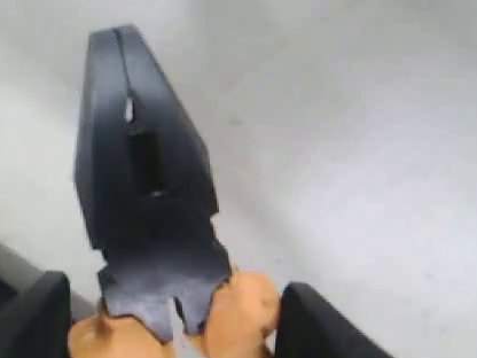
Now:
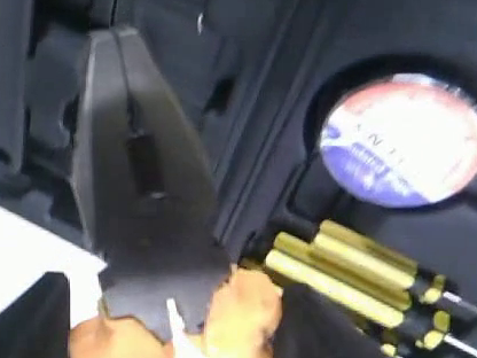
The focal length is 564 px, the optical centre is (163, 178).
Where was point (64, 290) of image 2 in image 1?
on the gripper
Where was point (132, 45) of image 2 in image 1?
moved
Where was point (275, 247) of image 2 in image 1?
out of view
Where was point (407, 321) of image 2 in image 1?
out of view
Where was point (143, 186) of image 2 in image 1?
moved
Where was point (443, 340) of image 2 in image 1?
out of view
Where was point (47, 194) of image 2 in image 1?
out of view
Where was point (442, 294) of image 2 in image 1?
out of view
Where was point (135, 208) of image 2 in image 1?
moved
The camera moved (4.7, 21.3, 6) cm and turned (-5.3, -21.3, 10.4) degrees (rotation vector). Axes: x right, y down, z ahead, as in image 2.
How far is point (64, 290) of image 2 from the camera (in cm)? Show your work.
In image 1: it moves with the camera, so can't triangulate
Depth: about 10.9 cm
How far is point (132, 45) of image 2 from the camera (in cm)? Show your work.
In image 1: it moved, so can't triangulate
Depth: about 11.2 cm
